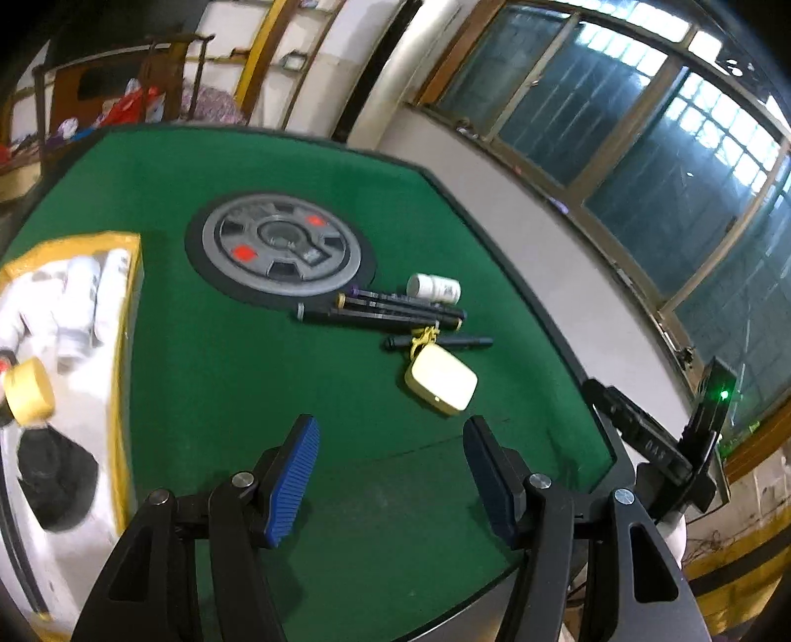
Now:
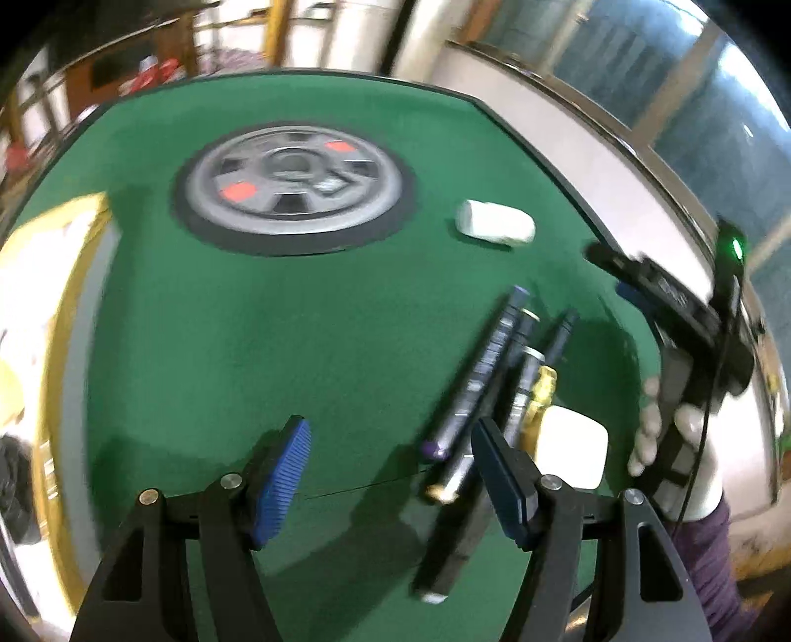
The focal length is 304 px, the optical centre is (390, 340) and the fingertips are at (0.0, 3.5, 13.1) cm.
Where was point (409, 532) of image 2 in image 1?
[383, 515]
